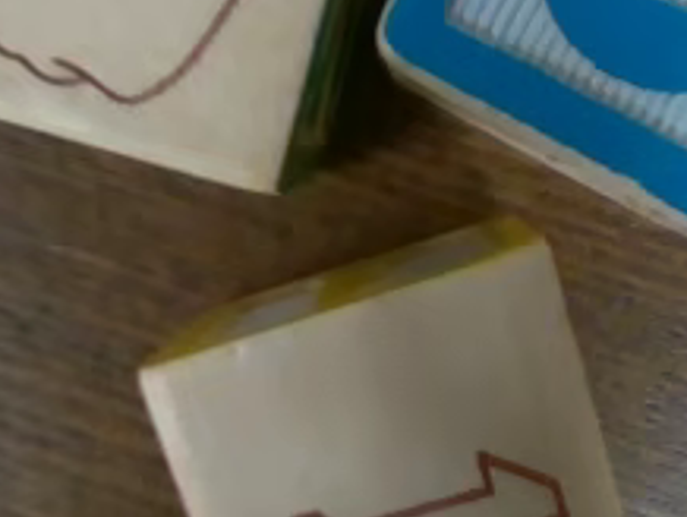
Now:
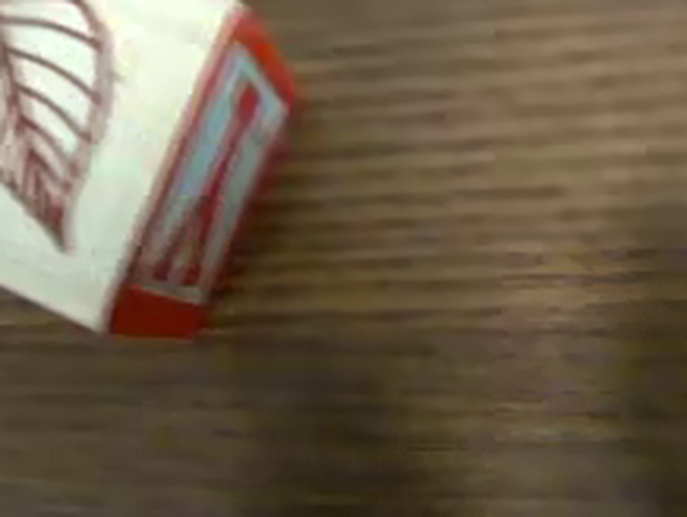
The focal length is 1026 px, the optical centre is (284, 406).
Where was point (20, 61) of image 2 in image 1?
out of view
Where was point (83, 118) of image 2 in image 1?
out of view
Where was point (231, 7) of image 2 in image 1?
out of view
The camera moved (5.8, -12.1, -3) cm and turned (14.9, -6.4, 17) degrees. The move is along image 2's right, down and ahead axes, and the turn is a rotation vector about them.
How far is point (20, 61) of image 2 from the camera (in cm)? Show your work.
Match in image 1: out of view, so can't triangulate
Depth ≈ 8.8 cm
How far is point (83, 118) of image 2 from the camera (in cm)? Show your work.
Match in image 1: out of view, so can't triangulate
Depth ≈ 8.7 cm
